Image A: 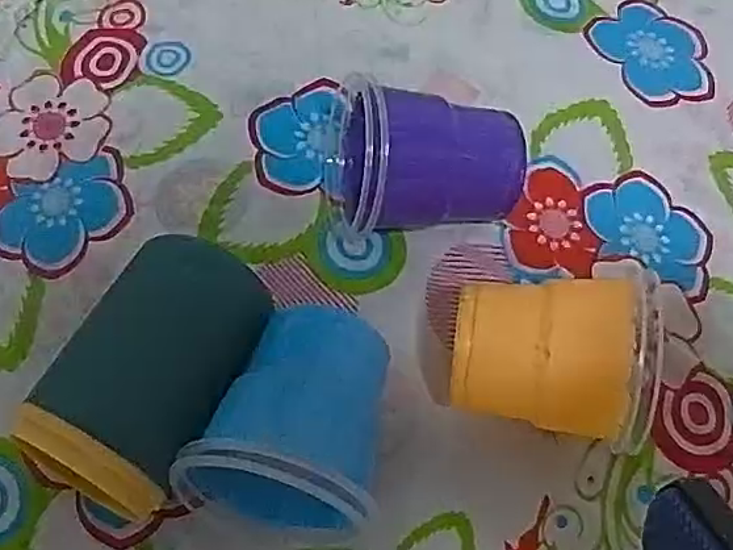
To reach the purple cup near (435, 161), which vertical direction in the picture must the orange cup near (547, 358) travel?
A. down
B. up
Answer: B.
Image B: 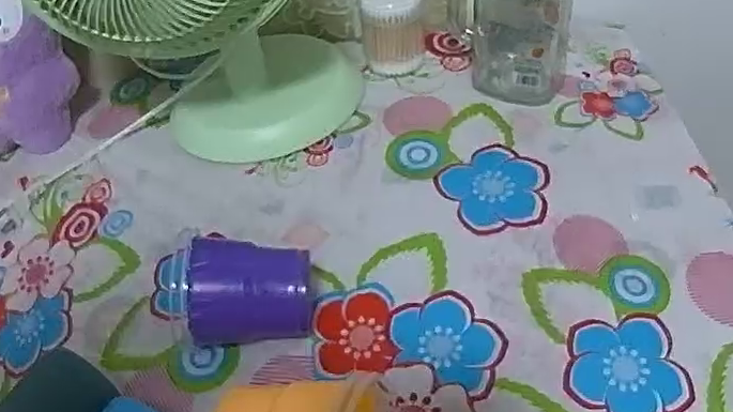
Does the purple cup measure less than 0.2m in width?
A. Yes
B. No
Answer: A.
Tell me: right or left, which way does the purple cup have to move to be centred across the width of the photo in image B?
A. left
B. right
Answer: B.
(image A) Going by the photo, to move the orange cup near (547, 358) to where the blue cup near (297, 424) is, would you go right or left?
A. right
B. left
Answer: B.
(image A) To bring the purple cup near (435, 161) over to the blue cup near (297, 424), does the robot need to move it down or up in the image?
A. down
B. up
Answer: A.
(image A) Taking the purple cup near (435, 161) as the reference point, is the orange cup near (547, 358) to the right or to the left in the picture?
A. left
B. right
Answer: B.
